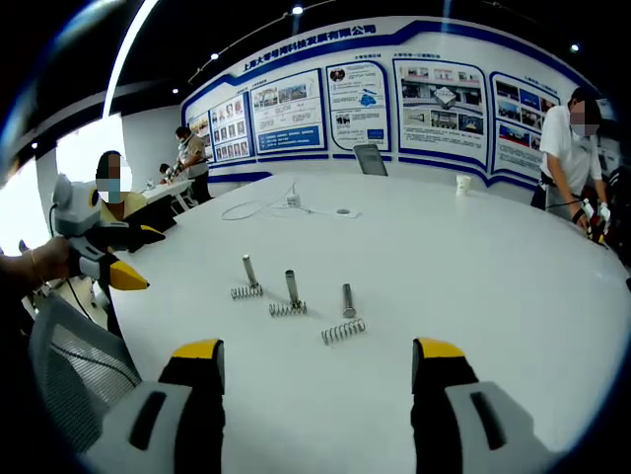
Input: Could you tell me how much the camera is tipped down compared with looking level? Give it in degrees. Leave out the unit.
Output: 27
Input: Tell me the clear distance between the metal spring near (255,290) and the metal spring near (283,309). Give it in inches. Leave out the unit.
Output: 1.7
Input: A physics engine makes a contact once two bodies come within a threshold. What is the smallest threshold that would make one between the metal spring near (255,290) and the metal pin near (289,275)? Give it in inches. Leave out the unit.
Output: 2.3
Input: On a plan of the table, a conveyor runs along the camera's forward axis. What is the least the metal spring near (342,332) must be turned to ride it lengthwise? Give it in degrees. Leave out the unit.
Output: 75
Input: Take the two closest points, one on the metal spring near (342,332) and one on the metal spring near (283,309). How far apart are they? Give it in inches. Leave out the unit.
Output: 1.9
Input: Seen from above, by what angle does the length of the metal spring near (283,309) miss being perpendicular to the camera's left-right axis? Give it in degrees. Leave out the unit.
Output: 86
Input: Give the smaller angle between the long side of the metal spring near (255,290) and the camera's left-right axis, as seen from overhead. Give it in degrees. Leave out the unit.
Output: 3
